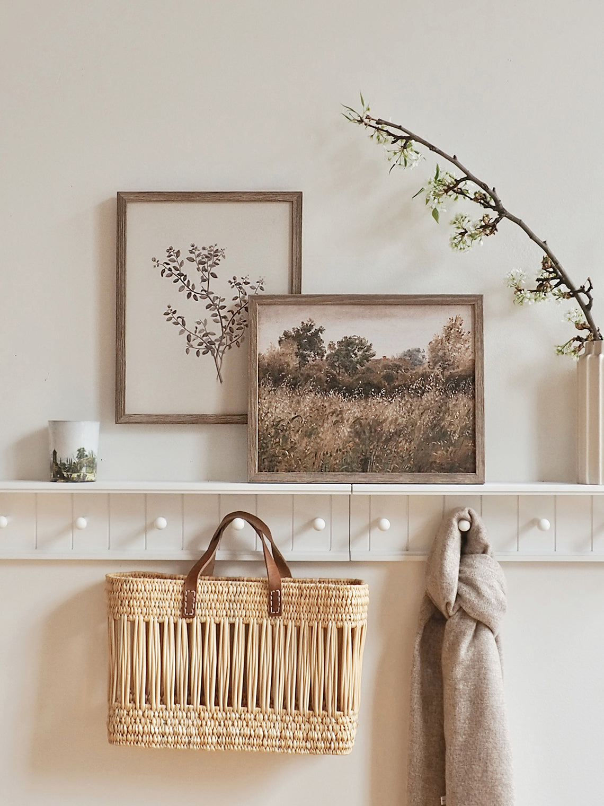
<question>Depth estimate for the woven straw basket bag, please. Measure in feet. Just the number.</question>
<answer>4.6</answer>
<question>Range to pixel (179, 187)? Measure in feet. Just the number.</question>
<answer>4.9</answer>
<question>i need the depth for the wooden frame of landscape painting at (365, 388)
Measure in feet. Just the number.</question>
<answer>4.7</answer>
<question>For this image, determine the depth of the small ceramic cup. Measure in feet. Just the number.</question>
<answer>4.7</answer>
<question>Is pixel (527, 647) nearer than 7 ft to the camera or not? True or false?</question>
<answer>true</answer>
